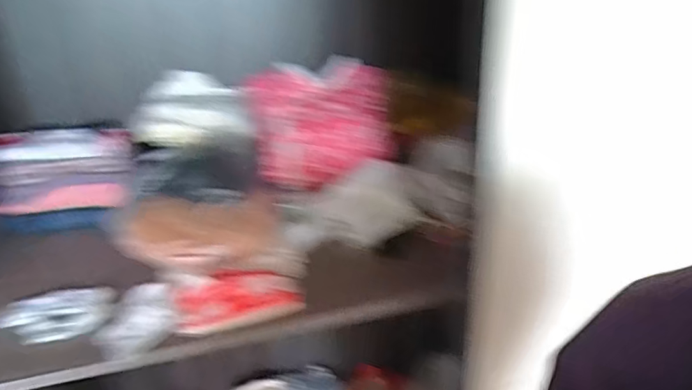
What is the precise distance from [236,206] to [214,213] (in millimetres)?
42

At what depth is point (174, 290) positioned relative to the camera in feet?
2.44

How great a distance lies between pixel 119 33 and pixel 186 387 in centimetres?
118.8

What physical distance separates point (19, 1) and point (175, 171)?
668 millimetres

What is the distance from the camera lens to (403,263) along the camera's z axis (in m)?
0.93

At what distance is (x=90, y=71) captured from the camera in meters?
1.36

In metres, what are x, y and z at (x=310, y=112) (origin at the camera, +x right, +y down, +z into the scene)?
(-0.074, -0.172, 1.012)

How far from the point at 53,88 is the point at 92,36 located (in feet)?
0.57

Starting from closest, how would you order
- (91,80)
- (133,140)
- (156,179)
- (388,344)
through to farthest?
(156,179)
(133,140)
(91,80)
(388,344)

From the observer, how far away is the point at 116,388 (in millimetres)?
1591

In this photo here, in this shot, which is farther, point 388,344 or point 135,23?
point 388,344

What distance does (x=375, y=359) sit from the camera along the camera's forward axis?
1955 millimetres

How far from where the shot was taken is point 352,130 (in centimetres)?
99.8

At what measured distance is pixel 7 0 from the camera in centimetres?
109.7

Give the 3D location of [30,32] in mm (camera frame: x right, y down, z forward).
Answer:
(-759, -390, 1172)

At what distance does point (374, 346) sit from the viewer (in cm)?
196.3

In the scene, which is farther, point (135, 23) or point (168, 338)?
point (135, 23)

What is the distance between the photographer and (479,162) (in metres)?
0.60

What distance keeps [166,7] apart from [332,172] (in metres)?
0.83

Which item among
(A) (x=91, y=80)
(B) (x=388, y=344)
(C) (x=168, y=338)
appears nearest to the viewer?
(C) (x=168, y=338)

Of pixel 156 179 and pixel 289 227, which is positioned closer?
pixel 156 179

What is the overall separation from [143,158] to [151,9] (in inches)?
23.43

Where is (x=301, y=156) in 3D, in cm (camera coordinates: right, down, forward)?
(-9.0, -7.8, 98.8)
